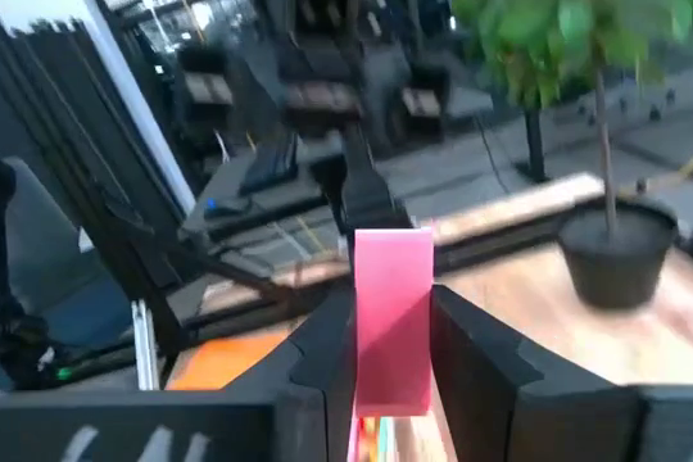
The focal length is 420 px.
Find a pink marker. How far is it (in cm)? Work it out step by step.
Location: (393, 250)
Endpoints: (393, 230), (393, 416)
Span in the image = 416 - 230 = 186 px
True span ≈ 4.6 cm
Distance from the camera = focal length · true span / span in the image = 420 · 4.6 / 186 = 10.4 cm
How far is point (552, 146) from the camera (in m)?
3.162
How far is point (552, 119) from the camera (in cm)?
350.0
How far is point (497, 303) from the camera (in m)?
0.562
